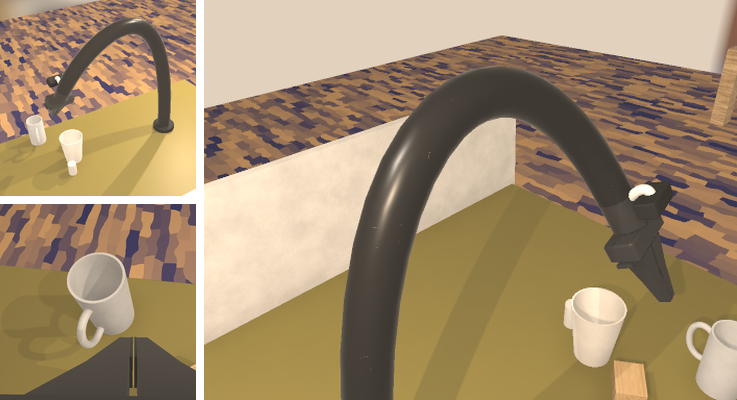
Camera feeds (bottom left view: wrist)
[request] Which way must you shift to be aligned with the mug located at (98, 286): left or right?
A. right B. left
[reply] B. left
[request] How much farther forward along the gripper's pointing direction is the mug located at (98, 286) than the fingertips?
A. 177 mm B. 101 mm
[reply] A. 177 mm
